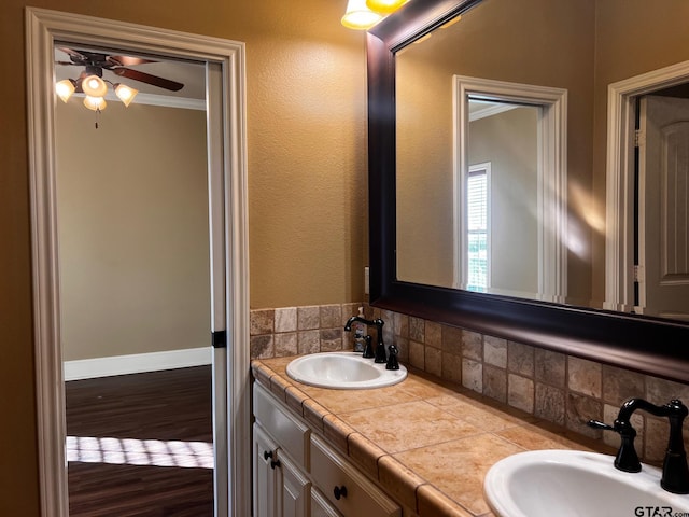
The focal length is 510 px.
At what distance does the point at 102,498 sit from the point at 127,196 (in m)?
2.95

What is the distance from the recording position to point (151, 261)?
16.2 ft

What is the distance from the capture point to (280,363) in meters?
1.96

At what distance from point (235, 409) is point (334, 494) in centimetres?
77

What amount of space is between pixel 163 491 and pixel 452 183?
7.16 ft

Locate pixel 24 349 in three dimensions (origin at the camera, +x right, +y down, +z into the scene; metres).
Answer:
(-1.05, 0.30, 1.68)

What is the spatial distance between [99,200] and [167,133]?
906 millimetres

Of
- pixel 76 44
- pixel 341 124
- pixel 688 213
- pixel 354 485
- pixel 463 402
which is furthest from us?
pixel 341 124

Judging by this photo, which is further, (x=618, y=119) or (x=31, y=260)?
(x=31, y=260)

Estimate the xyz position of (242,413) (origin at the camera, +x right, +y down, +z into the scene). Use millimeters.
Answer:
(-399, 607, 2006)

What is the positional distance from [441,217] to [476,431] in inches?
32.2

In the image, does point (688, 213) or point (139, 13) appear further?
point (139, 13)

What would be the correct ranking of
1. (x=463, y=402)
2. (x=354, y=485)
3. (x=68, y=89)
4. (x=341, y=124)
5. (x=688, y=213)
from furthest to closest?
1. (x=68, y=89)
2. (x=341, y=124)
3. (x=463, y=402)
4. (x=354, y=485)
5. (x=688, y=213)

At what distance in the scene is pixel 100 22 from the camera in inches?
68.3

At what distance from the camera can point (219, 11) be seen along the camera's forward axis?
1.92 m

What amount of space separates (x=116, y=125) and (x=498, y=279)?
4.27 metres

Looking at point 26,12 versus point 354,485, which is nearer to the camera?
point 354,485

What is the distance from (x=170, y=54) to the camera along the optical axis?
1.86m

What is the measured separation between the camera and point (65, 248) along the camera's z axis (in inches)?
182

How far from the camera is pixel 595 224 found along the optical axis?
1216 millimetres

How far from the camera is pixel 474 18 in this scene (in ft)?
5.37

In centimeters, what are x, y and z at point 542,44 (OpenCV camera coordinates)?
(54, -59, 140)

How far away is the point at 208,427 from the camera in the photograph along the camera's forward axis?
354cm
